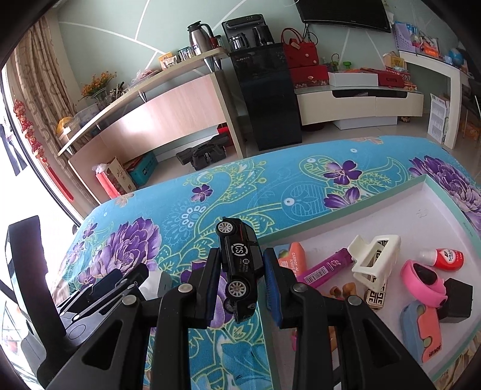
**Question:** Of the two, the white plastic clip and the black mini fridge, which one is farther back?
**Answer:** The black mini fridge.

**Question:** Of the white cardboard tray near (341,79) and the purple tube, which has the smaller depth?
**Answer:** The purple tube.

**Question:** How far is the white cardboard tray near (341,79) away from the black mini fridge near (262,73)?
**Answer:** 0.576 m.

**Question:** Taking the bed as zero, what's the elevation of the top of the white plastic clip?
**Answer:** 0.048 m.

